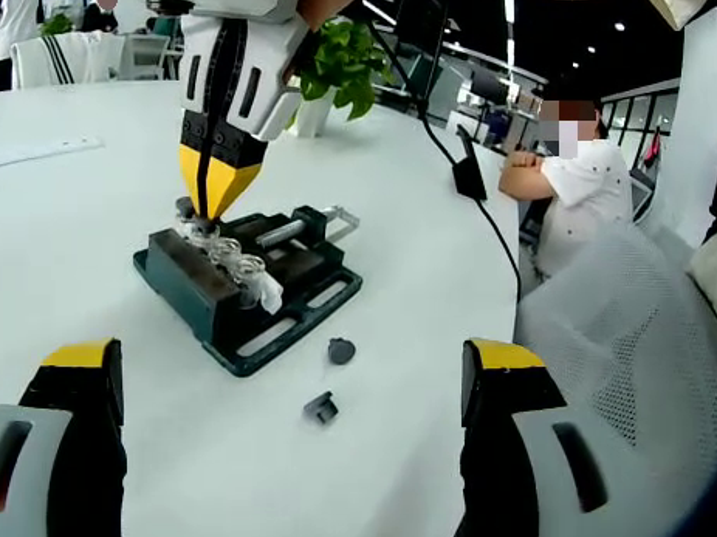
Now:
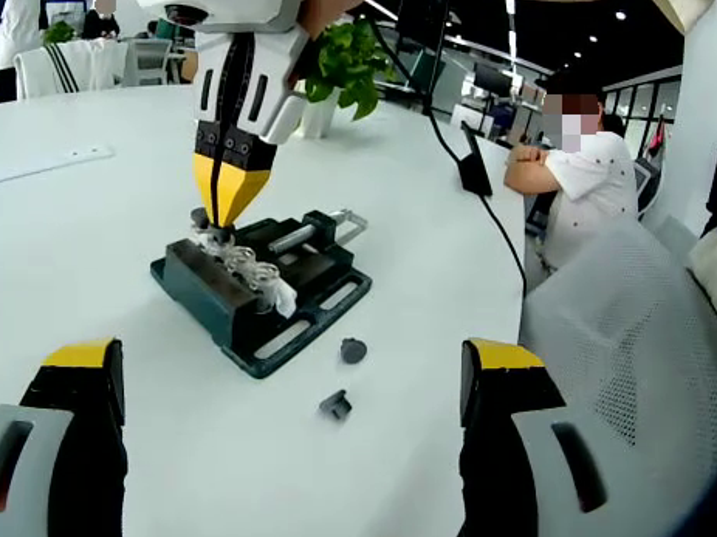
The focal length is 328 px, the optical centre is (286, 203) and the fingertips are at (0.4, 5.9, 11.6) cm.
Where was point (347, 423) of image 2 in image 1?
[333, 426]
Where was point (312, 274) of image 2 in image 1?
[299, 270]
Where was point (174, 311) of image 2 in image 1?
[156, 304]
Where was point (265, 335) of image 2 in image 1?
[249, 331]
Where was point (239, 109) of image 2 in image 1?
[229, 101]
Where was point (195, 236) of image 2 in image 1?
[180, 225]
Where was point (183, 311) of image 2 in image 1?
[165, 304]
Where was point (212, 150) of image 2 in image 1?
[199, 143]
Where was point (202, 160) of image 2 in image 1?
[188, 152]
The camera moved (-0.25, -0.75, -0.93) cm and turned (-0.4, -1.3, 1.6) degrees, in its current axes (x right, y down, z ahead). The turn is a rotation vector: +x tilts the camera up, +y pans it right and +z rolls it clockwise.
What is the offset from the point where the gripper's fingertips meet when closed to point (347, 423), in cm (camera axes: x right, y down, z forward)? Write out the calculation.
In image 1: (333, 426)
Lens distortion: too large to triangulate
Depth by eye ≈ 16.4 cm
Right of the camera ≈ 3.7 cm
Down from the camera ≈ 13.4 cm
From the fingertips = (right, down, depth) - fingertips = (3.7, 13.4, 16.4) - (0.4, 5.9, 11.6) = (3.3, 7.5, 4.8) cm
Between the fingers? no
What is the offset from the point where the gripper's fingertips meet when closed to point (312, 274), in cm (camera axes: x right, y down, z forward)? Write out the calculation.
In image 1: (299, 270)
Lens distortion: small
Without the rotation = (299, 270) rotated by (0.4, 1.3, -1.6) degrees = (308, 267)
Parallax in y = 267 - 274 = -7 px, too small to triangulate
Depth by eye ≈ 25.7 cm
Right of the camera ≈ 2.1 cm
Down from the camera ≈ 5.7 cm
From the fingertips = (right, down, depth) - fingertips = (2.1, 5.7, 25.7) - (0.4, 5.9, 11.6) = (1.7, -0.2, 14.1) cm
Between the fingers? no
